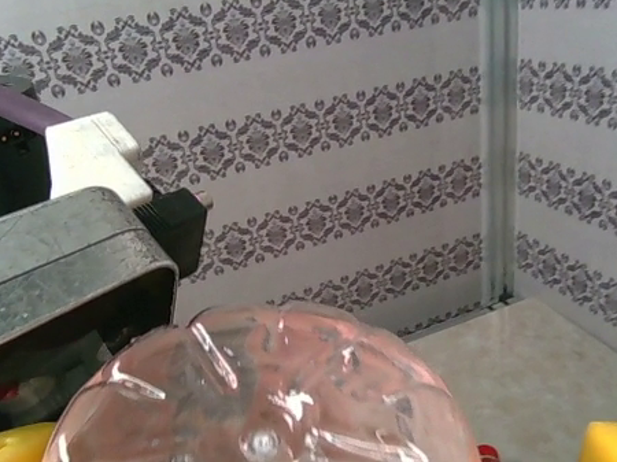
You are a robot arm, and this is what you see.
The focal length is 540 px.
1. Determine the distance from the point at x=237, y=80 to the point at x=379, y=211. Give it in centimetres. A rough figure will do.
Roughly 28 centimetres.
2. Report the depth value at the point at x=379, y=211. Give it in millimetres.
About 800 millimetres.
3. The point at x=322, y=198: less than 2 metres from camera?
yes
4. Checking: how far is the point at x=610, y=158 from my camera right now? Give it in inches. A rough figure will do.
That's 25 inches.
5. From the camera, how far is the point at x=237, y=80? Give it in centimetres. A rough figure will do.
About 66 centimetres from the camera.
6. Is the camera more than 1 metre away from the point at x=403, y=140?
no
